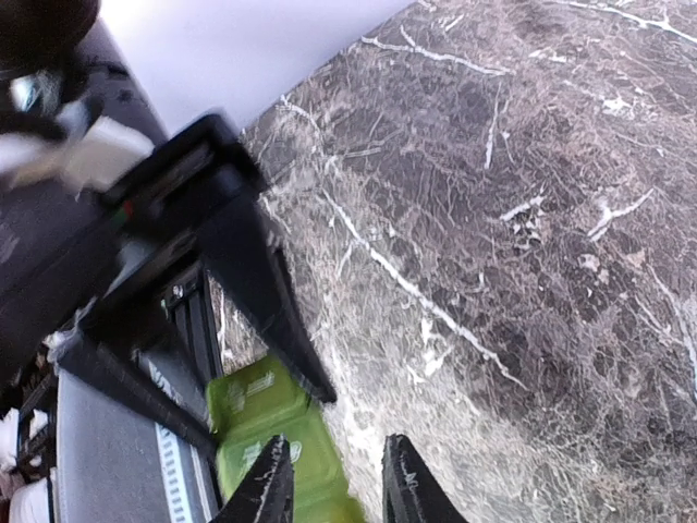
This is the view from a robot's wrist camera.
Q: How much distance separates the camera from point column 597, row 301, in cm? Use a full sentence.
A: Looking through the camera, point column 597, row 301 is about 20.8 centimetres away.
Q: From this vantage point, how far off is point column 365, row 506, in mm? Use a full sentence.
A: The camera sees point column 365, row 506 at a depth of 229 millimetres.
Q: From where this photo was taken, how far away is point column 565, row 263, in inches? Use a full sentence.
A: Along the camera's viewing axis, point column 565, row 263 is 9.1 inches out.
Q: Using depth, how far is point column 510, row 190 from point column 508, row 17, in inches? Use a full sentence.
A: The actual distance between point column 510, row 190 and point column 508, row 17 is close to 10.9 inches.
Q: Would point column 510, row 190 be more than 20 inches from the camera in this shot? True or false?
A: False
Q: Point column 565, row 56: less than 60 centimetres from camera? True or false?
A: True
